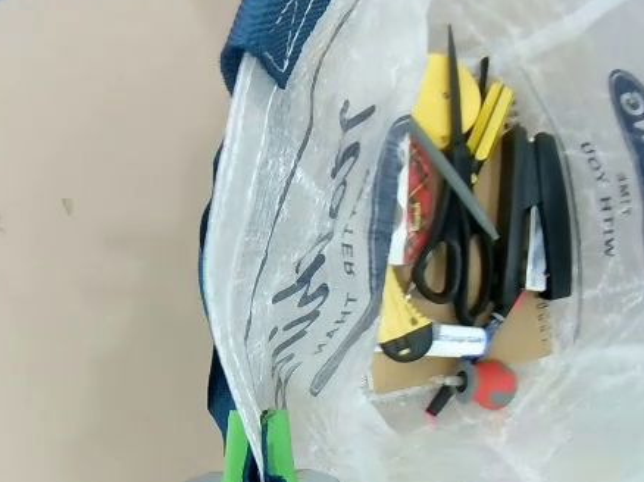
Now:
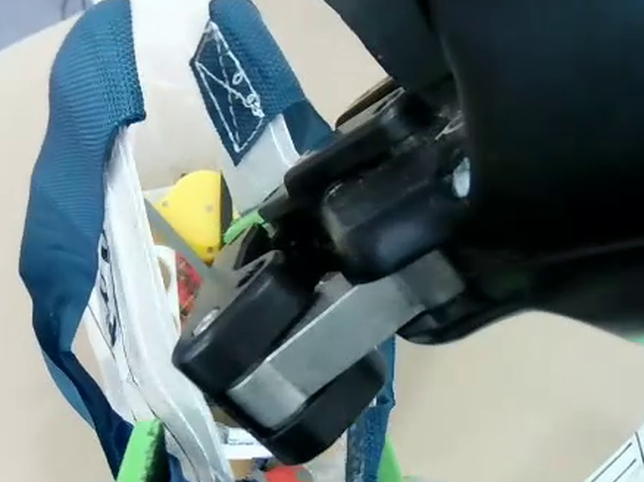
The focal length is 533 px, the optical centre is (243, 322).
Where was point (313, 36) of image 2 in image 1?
out of view
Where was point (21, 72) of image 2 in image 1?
out of view
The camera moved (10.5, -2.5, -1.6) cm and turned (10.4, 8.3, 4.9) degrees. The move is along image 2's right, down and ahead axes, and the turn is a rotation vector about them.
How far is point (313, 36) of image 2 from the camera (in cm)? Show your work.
Match in image 1: out of view, so can't triangulate
Depth ≈ 41.9 cm
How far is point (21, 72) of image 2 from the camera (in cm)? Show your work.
Match in image 1: out of view, so can't triangulate
Depth ≈ 38.9 cm
